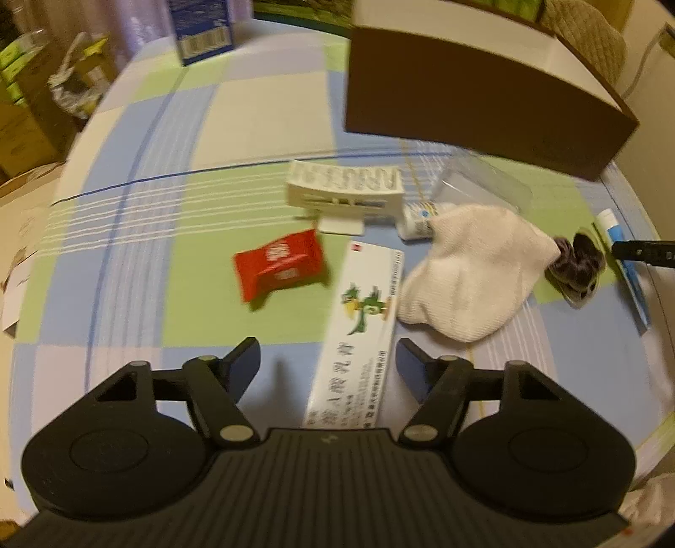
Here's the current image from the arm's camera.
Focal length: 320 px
To get to the small white bottle in this view, which way must the red snack packet slide, left or right?
right

Given a 3 in finger opening, is the red snack packet narrow enough?
Yep.

